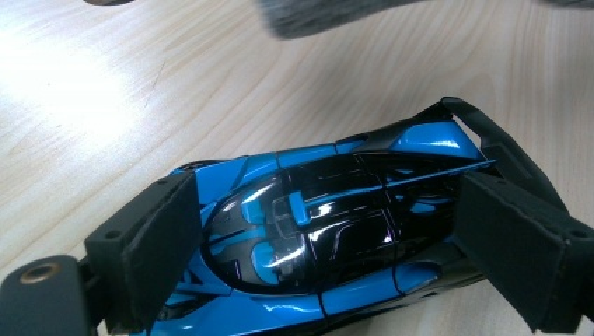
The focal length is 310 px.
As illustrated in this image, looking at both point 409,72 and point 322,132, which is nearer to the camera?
point 322,132

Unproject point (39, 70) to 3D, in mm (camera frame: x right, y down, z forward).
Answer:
(-151, -57, 177)

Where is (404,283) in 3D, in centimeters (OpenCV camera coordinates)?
(3.3, 3.6, 9.5)

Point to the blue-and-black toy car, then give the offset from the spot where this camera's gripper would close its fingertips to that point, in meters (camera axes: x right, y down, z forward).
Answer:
[315,237], offset (-0.004, 0.013, -0.022)

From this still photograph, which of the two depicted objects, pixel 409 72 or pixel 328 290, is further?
pixel 409 72

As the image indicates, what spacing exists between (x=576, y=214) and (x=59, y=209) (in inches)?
8.96

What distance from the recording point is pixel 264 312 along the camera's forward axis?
0.087m

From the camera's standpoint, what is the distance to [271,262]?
9.3 cm

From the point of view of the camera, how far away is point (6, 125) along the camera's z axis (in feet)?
0.499

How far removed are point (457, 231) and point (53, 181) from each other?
16.6 cm

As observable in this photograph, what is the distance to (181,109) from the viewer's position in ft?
0.539

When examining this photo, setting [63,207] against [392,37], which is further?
[392,37]

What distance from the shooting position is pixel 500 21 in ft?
0.780

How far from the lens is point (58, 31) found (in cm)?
20.0

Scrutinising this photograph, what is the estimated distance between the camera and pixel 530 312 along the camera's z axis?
6.3 cm

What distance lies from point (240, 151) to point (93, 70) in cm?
11.0

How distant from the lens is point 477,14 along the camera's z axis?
0.243 meters

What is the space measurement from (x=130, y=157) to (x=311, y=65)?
0.117 metres
